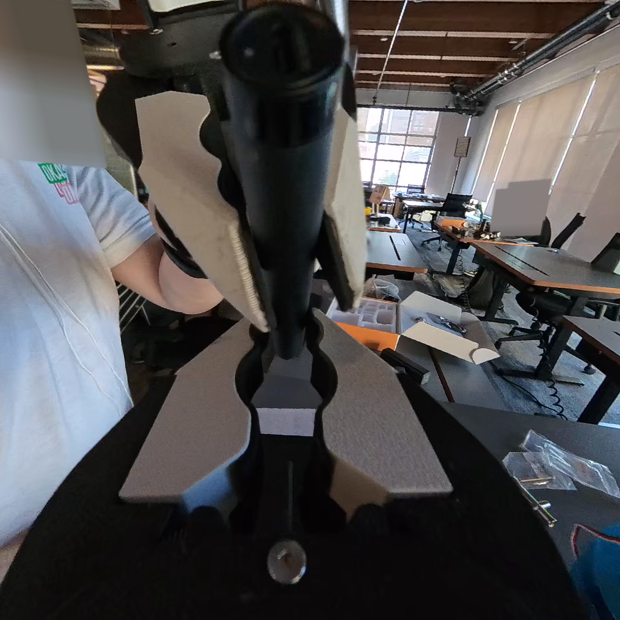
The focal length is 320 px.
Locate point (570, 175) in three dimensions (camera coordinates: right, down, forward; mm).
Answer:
(3899, -1982, 5282)

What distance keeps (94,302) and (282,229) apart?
306mm

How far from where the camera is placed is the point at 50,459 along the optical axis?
0.796 ft

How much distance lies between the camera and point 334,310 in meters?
1.388

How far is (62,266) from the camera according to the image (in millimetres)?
274

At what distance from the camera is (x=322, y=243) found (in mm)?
84

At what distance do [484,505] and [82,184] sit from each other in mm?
410

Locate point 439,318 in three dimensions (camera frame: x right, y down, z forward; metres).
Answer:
(0.566, 0.047, 1.453)

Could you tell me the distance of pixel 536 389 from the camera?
236.7 cm

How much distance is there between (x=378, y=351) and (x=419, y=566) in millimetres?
1231

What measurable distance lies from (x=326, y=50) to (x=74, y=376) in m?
0.319

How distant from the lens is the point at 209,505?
0.062 m

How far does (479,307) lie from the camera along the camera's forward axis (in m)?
3.651

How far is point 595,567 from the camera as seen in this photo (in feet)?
0.600

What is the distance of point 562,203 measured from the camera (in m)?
5.299

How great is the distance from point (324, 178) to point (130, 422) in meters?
0.071

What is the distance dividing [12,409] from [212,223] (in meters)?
0.256

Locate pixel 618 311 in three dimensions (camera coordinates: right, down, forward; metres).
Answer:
(2.183, 0.031, 2.428)
